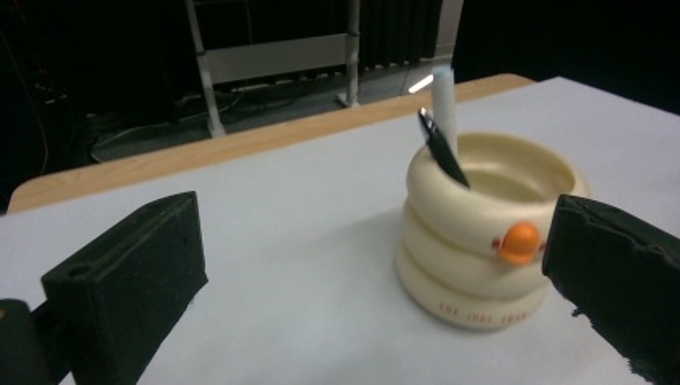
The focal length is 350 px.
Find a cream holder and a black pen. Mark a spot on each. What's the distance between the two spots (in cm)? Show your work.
Cream holder: pixel (469, 267), depth: about 19.1 cm
Black pen: pixel (435, 140), depth: about 19.4 cm
Gap across the image: about 7.2 cm
Depth gap = 19.4 - 19.1 = 0.3 cm
Distance = sqrt(gap across the image^2 + depth gap^2) = sqrt(7.2^2 + 0.3^2) = 7.2 cm
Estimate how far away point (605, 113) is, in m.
0.496
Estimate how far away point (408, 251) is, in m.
0.230
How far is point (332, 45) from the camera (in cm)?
174.9
